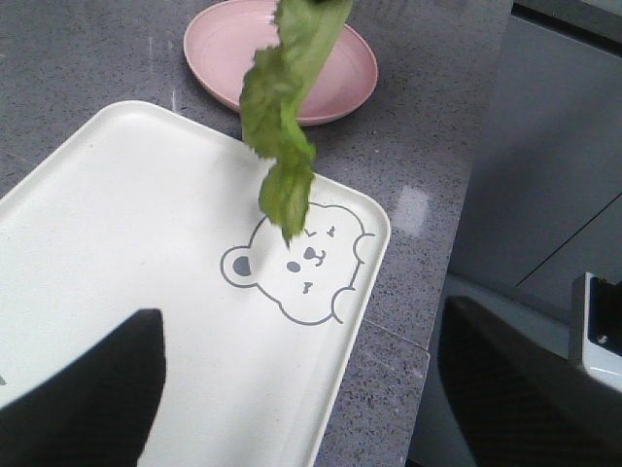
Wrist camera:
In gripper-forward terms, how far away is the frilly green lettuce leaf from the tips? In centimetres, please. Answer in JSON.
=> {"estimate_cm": 16.4}
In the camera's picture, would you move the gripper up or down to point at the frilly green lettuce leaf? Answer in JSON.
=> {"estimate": "up"}
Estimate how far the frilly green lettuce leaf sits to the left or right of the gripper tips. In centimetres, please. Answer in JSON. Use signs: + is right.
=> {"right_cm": -0.4}
